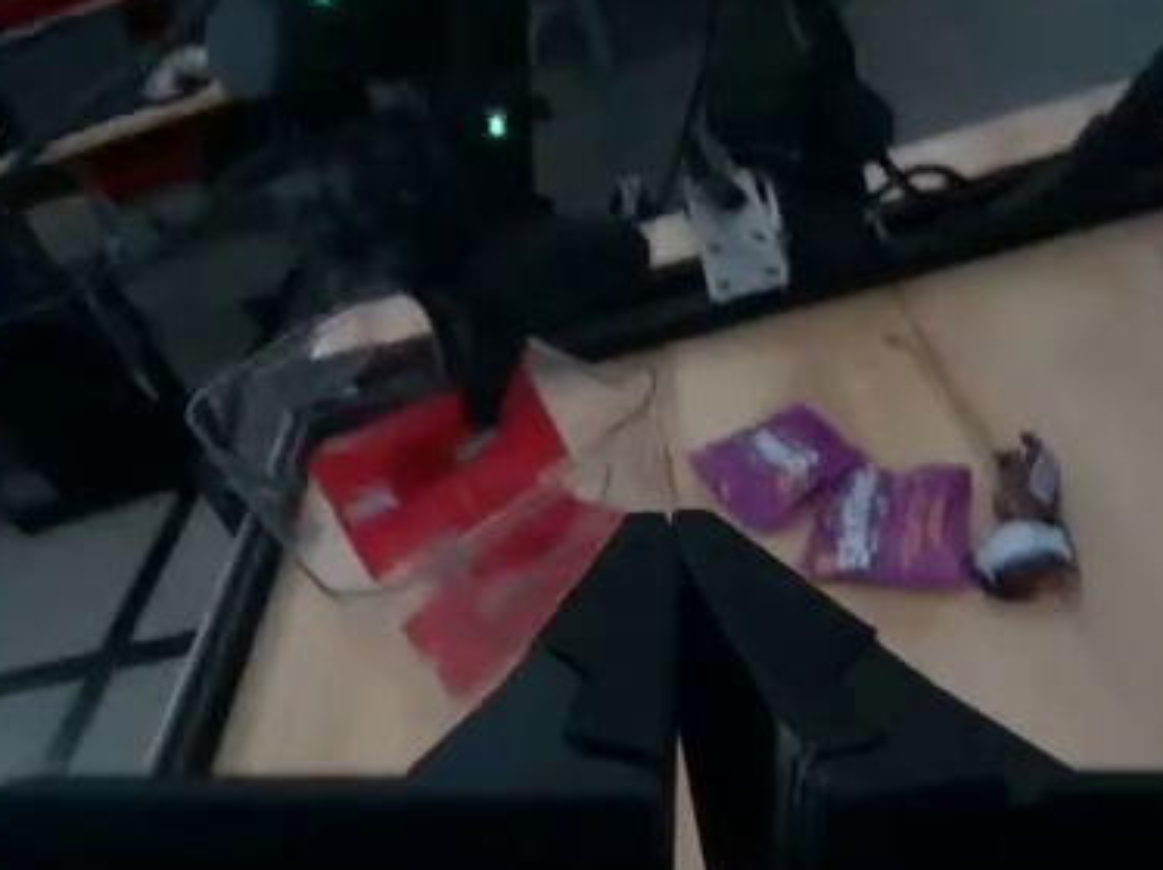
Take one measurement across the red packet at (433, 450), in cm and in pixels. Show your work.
True size: about 6.5 cm
Endpoints: (410, 408), (476, 524)
Apparent size = sqrt((476 - 410)^2 + (524 - 408)^2) = 133 px
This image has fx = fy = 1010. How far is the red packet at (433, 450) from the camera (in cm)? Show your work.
Depth = focal length * true size / apparent size = 1010 * 6.5 / 133 = 49.4 cm
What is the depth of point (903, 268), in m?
0.62
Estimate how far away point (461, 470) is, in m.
0.48
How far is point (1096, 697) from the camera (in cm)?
36.3
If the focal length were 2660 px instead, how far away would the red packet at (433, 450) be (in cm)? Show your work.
Depth = focal length * true size / apparent size = 2660 * 6.5 / 133 = 130.0 cm
